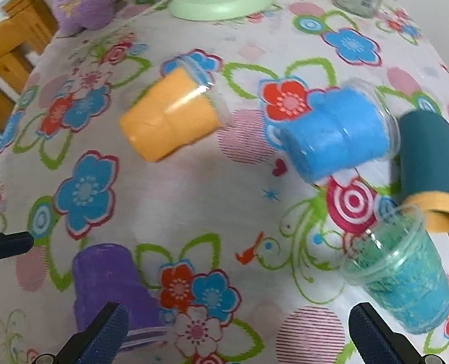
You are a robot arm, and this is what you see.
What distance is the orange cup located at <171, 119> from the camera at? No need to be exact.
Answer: ~21 cm
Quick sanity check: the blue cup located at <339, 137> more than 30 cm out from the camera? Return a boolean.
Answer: false
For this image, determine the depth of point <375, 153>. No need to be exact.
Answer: ~19 cm
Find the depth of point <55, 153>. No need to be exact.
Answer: ~28 cm
